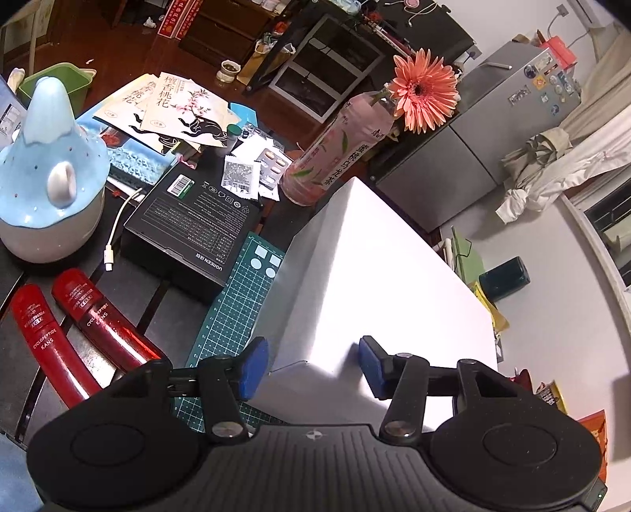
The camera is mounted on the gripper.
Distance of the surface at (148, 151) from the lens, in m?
0.247 metres.
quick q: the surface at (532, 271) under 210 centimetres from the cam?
Yep.
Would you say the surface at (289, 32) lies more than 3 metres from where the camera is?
Nope.
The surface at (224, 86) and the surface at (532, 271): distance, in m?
1.873 metres.
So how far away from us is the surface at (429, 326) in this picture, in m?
0.226 metres.
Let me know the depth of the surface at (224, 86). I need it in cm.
134.5 centimetres.
